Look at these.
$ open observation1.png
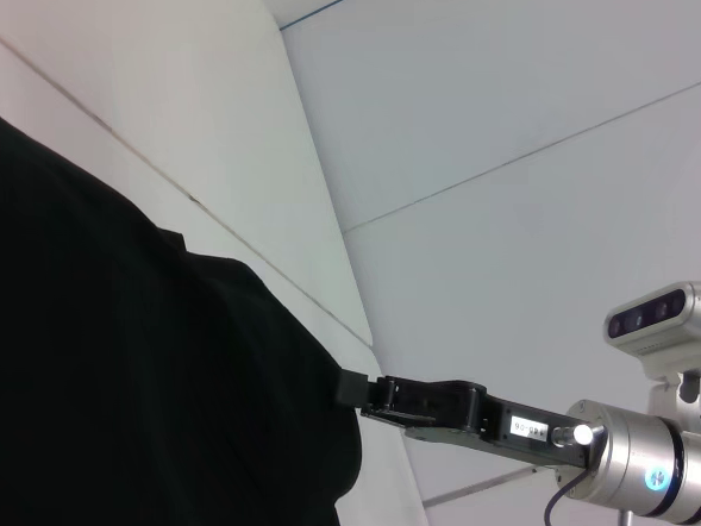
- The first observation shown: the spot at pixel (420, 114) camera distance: 107.0 centimetres
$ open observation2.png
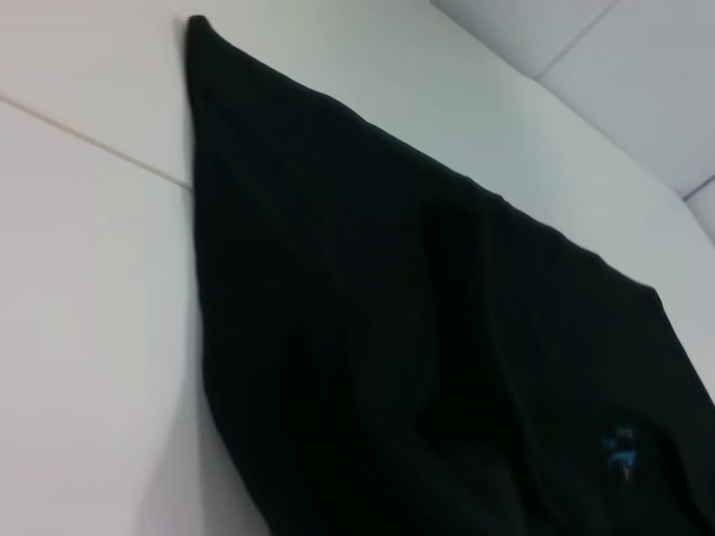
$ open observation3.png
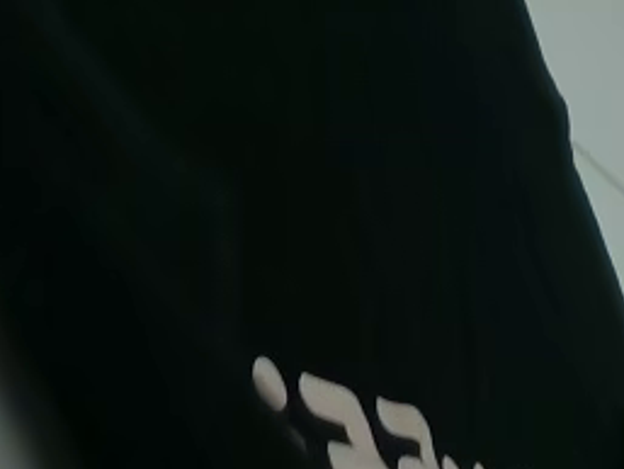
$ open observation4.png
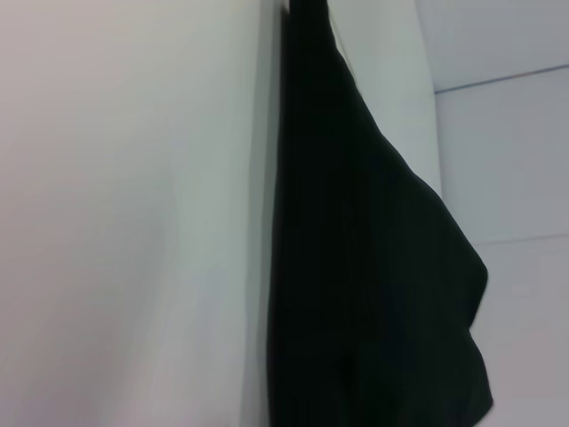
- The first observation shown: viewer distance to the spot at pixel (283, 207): 78.1 centimetres
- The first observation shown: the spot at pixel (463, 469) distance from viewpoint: 89.2 centimetres
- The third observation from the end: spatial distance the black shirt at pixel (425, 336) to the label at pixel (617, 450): 16.4 centimetres
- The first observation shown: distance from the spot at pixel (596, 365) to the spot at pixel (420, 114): 43.5 centimetres
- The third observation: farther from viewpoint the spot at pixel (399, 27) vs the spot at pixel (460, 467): the spot at pixel (399, 27)
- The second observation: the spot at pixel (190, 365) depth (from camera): 25.7 centimetres
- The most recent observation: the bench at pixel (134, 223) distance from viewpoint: 15.2 centimetres
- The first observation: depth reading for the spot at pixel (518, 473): 87.3 centimetres
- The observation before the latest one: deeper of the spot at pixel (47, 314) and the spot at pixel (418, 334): the spot at pixel (418, 334)
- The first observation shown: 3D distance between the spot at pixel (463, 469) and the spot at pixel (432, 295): 22.6 centimetres
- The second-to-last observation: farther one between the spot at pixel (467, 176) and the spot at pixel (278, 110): the spot at pixel (467, 176)
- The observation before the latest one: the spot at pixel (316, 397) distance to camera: 38.6 centimetres
